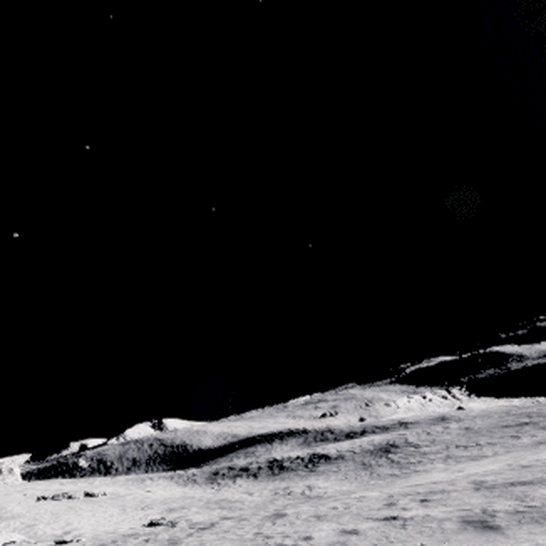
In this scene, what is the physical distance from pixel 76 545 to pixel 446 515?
12148mm

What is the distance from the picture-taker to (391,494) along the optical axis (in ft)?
47.6

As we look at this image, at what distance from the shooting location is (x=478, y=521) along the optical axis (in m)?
7.80

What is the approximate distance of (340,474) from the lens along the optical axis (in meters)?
49.7

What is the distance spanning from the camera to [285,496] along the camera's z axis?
142ft

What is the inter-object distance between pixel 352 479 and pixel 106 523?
1965 centimetres

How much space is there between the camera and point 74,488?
6497 centimetres

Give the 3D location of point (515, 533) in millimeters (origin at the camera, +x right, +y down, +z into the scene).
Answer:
(3306, 3581, 6714)

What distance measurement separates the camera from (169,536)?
14658mm

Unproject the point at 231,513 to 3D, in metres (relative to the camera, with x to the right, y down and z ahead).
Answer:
(-2.31, 15.86, 35.15)

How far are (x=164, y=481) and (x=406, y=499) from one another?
62.6 meters

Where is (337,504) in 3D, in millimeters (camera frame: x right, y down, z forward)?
(1928, 6640, 14772)

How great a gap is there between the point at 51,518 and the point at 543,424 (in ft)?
143

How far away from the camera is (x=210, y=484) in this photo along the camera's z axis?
62597 millimetres

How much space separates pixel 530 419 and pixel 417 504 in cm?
5287

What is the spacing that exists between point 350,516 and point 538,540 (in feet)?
18.6

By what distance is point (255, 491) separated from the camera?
5076 centimetres

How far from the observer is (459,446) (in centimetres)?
4898
